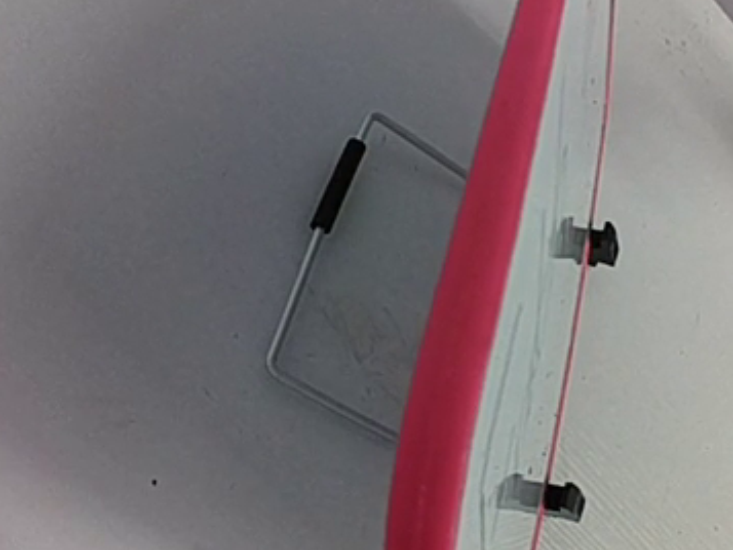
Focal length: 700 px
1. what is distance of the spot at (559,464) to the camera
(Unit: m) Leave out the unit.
0.353
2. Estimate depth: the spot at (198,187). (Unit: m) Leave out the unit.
0.322
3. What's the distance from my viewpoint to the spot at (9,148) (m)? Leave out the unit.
0.288
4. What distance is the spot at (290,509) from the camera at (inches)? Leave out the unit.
11.4
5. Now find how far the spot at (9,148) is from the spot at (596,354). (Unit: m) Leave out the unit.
0.330
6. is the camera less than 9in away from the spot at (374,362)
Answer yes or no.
No
